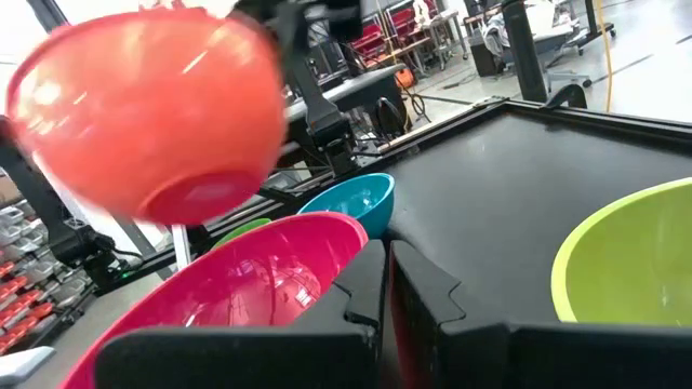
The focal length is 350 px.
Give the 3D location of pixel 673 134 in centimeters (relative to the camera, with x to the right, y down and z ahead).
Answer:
(34.8, -6.6, 37.1)

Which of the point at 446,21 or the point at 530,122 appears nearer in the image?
the point at 530,122

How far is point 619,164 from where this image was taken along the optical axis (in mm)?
387

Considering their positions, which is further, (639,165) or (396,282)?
(639,165)

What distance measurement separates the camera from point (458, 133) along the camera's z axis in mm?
674

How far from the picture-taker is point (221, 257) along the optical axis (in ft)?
1.097

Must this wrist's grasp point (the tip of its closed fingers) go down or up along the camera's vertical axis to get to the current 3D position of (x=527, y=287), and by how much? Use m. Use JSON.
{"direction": "down", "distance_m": 0.054}

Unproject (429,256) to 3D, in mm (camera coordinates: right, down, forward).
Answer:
(83, 61, 355)

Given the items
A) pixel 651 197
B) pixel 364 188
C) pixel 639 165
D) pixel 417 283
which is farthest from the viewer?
pixel 364 188

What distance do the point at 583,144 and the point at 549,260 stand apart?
0.251 metres

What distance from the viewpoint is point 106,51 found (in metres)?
0.220

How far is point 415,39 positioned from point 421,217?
3.284 meters

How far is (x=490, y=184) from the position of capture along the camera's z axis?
1.479ft

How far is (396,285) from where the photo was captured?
8.6cm

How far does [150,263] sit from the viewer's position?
63.6cm

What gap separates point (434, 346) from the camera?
0.206 ft

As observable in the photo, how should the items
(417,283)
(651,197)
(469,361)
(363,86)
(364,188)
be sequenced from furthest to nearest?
(363,86) > (364,188) > (651,197) > (417,283) > (469,361)

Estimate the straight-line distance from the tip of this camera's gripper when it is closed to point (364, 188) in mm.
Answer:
397

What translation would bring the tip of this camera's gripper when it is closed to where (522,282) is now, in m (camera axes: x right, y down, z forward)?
(0.131, 0.051, 0.172)

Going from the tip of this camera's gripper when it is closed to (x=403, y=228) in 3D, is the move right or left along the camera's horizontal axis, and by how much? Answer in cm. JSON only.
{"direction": "right", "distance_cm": 5.7}

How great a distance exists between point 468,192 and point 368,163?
254 millimetres

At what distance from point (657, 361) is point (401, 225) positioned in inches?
15.84

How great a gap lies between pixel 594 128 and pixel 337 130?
0.429 meters

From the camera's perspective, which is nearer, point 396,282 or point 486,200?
point 396,282

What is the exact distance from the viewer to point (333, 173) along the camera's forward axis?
0.705 m

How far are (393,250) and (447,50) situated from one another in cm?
372.7

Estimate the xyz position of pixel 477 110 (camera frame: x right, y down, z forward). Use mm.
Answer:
(263, -173, 707)
